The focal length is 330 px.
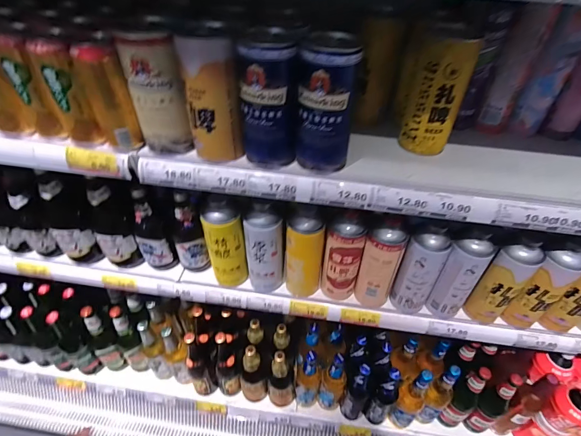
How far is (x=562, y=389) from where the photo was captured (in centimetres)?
76.7

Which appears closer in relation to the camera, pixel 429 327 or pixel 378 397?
pixel 429 327

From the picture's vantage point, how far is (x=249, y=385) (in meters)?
0.898

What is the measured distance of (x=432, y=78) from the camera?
49.7 centimetres

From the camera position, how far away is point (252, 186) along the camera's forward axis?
54.6 cm

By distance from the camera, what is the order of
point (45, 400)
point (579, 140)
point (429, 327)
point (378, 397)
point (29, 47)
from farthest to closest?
point (45, 400), point (378, 397), point (429, 327), point (579, 140), point (29, 47)

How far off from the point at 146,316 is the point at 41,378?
37.8 centimetres

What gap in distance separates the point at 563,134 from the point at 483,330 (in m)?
0.432

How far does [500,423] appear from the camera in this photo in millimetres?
841

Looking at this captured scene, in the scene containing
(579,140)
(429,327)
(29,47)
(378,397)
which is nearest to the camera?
(29,47)

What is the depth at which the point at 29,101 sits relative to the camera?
20.60 inches

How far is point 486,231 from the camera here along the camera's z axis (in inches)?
23.31

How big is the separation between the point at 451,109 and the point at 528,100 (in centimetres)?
18.9

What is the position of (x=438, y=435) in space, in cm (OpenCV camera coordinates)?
(41.1, 60.4, 90.0)

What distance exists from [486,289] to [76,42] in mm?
822

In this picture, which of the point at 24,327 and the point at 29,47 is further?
the point at 24,327

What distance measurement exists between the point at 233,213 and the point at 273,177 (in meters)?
0.153

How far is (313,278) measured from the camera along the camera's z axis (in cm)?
73.3

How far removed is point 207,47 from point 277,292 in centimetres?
53.5

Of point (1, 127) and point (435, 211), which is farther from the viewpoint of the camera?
point (1, 127)

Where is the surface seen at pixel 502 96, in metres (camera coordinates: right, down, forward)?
(0.389, -0.222, 0.589)

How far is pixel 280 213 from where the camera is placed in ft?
2.146

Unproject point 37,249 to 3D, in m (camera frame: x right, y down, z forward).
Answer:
(-0.576, 0.073, 0.787)
